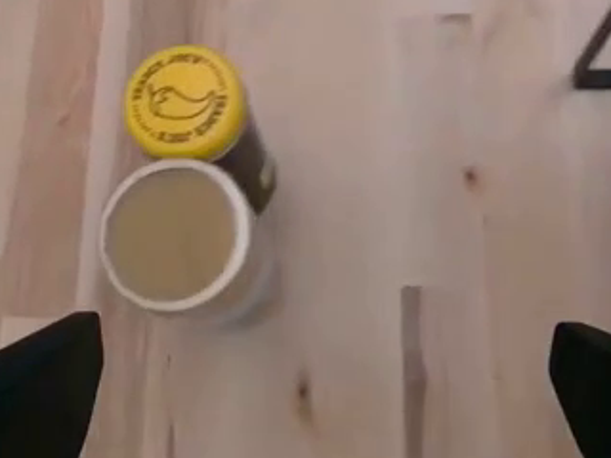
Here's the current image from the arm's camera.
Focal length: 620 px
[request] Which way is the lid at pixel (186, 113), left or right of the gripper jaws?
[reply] left
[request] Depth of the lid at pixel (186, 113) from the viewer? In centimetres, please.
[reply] around 24.0 cm
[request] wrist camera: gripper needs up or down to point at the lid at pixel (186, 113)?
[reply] up
